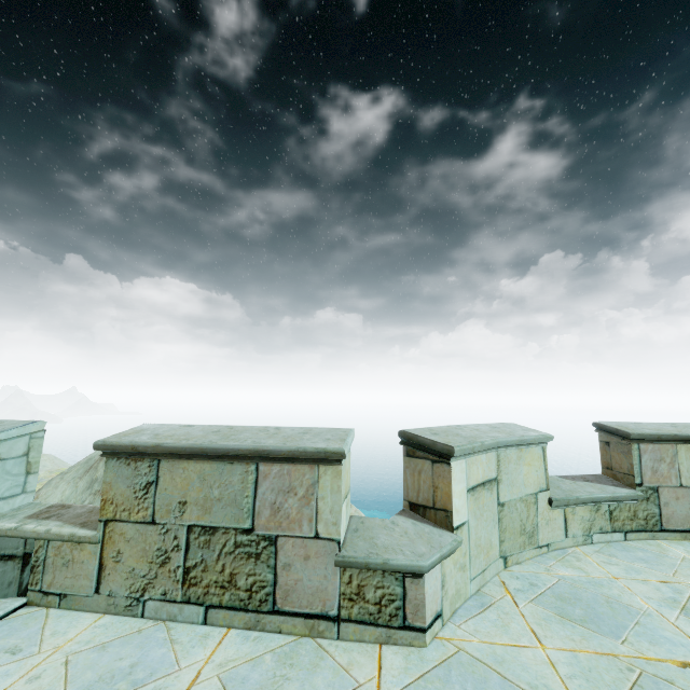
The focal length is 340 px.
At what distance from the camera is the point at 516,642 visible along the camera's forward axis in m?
2.71

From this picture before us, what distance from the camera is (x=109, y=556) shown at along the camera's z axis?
307 cm

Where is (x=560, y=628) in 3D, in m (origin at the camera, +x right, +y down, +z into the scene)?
(1.80, 2.36, 2.88)

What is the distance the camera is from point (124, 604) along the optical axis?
2.99 meters

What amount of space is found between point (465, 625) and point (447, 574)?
38cm

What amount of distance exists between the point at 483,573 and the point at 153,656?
9.86 feet

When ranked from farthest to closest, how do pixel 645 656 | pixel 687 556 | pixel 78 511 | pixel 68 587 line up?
pixel 687 556, pixel 78 511, pixel 68 587, pixel 645 656

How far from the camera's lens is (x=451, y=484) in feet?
10.8

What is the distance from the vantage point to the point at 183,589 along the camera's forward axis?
2938 mm

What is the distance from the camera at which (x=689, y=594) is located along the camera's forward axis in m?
3.40

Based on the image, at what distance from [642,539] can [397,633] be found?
422 centimetres

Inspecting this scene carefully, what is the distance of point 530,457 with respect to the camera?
4359 mm

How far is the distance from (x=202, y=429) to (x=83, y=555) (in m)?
1.43

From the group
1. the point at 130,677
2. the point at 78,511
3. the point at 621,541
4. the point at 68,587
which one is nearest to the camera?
the point at 130,677

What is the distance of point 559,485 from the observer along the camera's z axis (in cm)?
486

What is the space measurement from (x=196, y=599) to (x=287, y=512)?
41.7 inches

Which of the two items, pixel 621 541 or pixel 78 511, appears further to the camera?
pixel 621 541

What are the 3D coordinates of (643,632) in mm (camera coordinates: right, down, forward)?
(2452, 2363, 2838)

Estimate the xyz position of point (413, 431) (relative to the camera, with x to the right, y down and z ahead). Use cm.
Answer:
(73, 93, 370)

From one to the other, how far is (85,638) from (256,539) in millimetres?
1450

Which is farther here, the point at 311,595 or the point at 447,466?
the point at 447,466

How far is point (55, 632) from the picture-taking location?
2768mm
